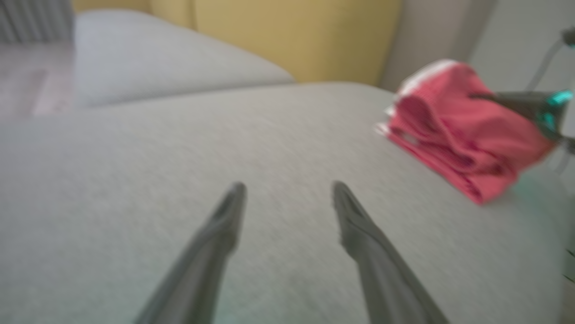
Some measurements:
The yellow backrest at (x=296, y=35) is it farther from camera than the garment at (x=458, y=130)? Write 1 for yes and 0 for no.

1

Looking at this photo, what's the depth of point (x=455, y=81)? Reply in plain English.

Maybe 0.238 meters.

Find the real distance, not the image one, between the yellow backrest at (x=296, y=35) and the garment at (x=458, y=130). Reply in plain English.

approx 0.614 meters

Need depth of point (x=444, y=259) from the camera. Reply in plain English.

0.156 meters or so.

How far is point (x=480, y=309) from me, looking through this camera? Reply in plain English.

Roughly 0.135 meters from the viewpoint.

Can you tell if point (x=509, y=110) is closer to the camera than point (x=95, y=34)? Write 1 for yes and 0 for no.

1

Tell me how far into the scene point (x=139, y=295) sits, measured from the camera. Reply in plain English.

Estimated at 0.105 meters.

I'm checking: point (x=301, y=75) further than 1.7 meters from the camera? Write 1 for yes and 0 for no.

0

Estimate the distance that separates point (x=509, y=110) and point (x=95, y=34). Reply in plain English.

Around 1.190 meters, point to point.

